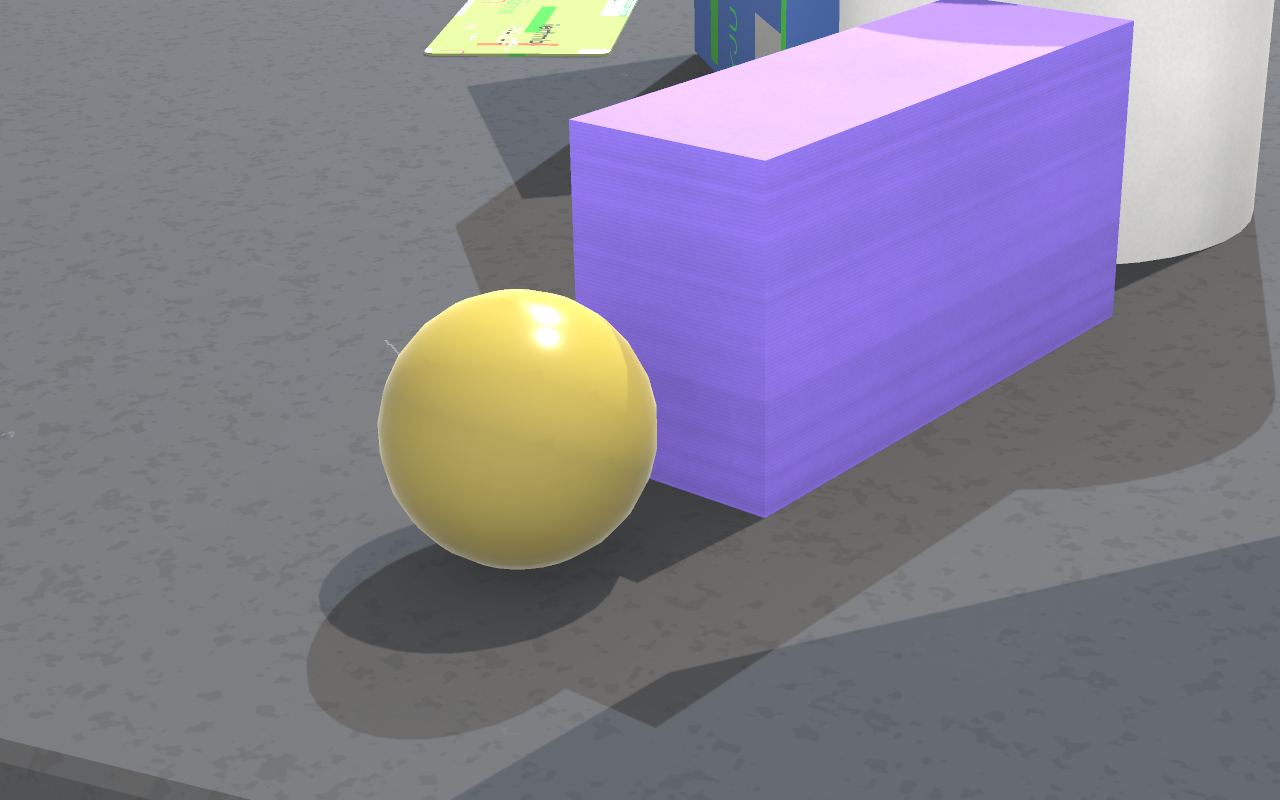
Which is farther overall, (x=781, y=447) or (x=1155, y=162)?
(x=1155, y=162)

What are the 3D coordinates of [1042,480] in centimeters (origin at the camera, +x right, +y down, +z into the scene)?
(6.3, 1.3, 31.8)

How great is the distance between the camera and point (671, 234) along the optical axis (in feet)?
0.990

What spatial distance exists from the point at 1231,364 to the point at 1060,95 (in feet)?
0.189

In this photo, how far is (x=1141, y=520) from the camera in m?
0.304

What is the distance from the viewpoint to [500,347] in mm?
275

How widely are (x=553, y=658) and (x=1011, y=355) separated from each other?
121 millimetres

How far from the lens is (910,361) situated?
33.0 cm

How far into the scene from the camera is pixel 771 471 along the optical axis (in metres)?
0.306

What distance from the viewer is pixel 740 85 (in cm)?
32.5

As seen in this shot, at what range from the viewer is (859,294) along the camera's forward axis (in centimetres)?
31.3

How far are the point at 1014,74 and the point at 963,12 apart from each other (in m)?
0.040

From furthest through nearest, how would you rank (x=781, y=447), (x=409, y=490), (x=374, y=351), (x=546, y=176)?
(x=546, y=176) → (x=374, y=351) → (x=781, y=447) → (x=409, y=490)

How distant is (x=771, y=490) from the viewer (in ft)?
1.008

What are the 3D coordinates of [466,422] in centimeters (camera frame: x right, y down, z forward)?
(-2.3, 0.3, 27.2)

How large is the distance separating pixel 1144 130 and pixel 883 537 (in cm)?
13.7

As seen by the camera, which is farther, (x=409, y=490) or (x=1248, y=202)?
(x=1248, y=202)

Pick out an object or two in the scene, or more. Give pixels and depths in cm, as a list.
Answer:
- block (853, 234): 30.8 cm
